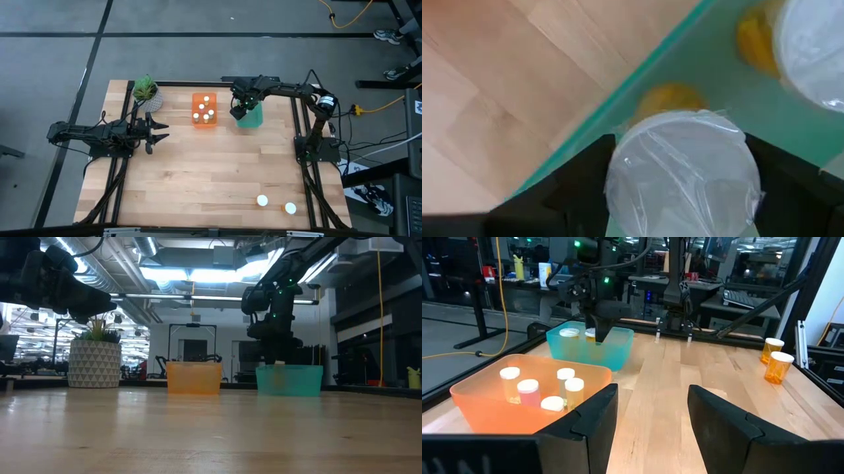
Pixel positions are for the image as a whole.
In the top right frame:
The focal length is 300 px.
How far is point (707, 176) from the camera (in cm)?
8.4
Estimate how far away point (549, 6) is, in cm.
15.8
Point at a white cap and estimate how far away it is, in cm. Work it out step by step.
Pixel: (684, 182)
Endpoints: (624, 134), (741, 233)
Size in the image = √((741 − 624)² + (233 − 134)²) = 153 px
True size ≈ 4.4 cm
Depth = focal length × true size ÷ size in the image = 300 × 4.4 ÷ 153 = 8.6 cm
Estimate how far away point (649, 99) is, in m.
0.155
